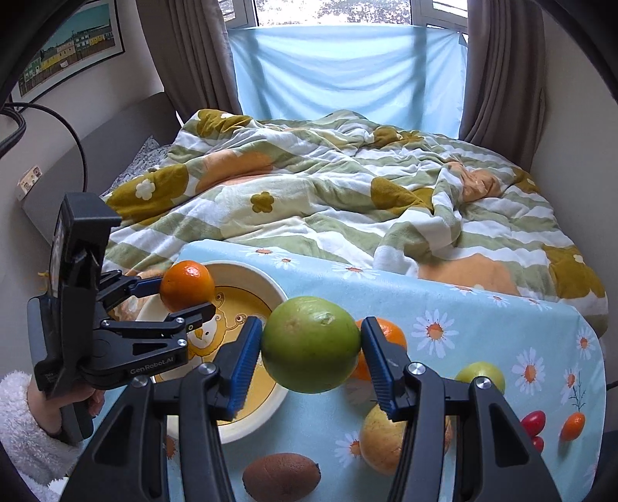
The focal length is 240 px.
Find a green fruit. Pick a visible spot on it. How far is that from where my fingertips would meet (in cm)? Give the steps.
Where the fingertips would meet: at (311, 328), depth ~ 12.9 cm
Green fruit: at (309, 338), depth ~ 9.9 cm
Ahead = object depth - fingertip depth = 9.9 - 12.9 = -3.0 cm
Right of the fingertips ~ -0.1 cm
Down from the fingertips ~ -0.4 cm
Total distance = sqrt(ahead**2 + right**2 + down**2) = sqrt((-3.0)**2 + (-0.1)**2 + (-0.4)**2) = 3.0 cm
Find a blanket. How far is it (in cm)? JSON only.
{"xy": [342, 187], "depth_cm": 62.4}
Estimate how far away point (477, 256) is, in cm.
45.6
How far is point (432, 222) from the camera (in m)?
0.45
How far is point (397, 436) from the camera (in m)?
0.12
